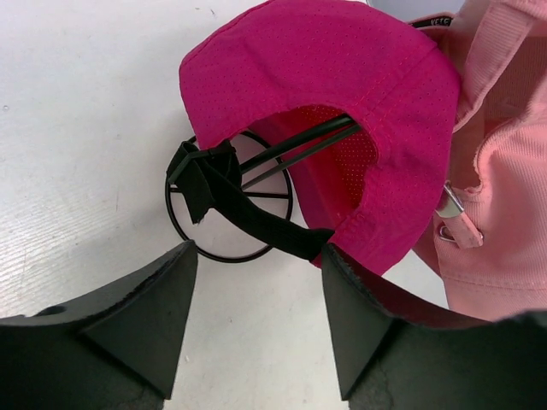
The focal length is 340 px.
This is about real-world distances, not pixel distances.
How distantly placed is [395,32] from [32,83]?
0.293 metres

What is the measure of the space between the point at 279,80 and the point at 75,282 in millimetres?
246

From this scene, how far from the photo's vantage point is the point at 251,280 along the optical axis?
0.358 m

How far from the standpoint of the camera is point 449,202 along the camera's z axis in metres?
0.174

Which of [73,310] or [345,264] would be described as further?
[345,264]

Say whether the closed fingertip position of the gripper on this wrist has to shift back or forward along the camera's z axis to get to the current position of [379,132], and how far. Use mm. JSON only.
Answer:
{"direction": "back", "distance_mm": 22}

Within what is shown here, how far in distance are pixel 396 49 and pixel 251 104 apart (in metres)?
0.062

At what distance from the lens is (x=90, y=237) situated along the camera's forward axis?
0.289 meters

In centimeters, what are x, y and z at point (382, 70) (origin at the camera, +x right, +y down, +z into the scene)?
(4.2, -5.3, 12.8)

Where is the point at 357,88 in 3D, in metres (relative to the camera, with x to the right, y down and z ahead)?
(0.033, -0.046, 0.129)

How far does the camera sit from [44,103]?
0.282 m

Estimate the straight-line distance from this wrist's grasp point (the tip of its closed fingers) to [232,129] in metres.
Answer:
0.054

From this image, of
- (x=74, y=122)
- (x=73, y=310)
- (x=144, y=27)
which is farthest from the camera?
(x=144, y=27)

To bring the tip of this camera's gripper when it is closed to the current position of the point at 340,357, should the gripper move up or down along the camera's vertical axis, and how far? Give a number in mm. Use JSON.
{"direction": "down", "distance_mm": 31}

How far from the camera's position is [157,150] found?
12.77 inches

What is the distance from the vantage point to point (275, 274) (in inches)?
14.68

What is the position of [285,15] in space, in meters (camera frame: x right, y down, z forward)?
(0.006, -0.090, 0.155)

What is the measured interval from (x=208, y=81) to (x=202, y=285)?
220 mm

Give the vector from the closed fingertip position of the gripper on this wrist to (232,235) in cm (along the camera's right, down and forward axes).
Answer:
(-3.7, 1.1, 20.4)

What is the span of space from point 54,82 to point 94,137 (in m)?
0.055

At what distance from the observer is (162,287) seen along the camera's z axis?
0.331 feet

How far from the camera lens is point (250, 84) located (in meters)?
0.151

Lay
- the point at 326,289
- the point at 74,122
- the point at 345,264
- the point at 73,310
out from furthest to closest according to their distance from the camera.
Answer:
the point at 74,122 > the point at 326,289 > the point at 345,264 > the point at 73,310

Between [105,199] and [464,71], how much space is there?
283mm

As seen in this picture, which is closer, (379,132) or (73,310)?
(73,310)

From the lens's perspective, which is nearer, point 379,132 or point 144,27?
point 379,132

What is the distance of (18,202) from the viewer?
0.875 ft
